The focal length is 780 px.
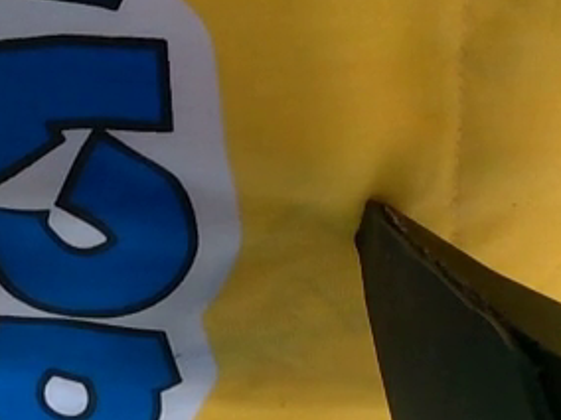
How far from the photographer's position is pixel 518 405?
0.086 meters

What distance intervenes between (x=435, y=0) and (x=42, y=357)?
0.361 feet

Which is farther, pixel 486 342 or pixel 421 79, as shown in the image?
pixel 421 79

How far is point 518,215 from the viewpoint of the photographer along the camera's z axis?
0.152 m

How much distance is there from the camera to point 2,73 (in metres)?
0.126

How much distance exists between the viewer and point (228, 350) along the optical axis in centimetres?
16.9

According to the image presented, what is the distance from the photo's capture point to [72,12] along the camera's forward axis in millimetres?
120

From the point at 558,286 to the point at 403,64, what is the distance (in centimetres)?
6.2

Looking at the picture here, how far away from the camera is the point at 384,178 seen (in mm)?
144

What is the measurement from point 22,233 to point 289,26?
0.215ft

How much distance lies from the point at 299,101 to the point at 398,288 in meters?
0.035

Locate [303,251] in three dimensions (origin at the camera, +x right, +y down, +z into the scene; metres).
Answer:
(0.004, 0.008, 0.154)

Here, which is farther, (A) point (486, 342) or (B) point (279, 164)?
(B) point (279, 164)

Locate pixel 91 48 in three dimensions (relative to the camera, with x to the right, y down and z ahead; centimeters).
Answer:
(-3.1, -2.7, 12.4)

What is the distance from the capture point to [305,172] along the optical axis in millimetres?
143

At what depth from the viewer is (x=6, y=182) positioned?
0.457 ft

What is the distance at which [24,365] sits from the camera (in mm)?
169

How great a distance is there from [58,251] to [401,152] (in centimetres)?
6.8

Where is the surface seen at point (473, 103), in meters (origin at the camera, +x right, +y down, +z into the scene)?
(0.033, -0.019, 0.136)

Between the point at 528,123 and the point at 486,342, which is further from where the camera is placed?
the point at 528,123

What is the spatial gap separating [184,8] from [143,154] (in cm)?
2.9
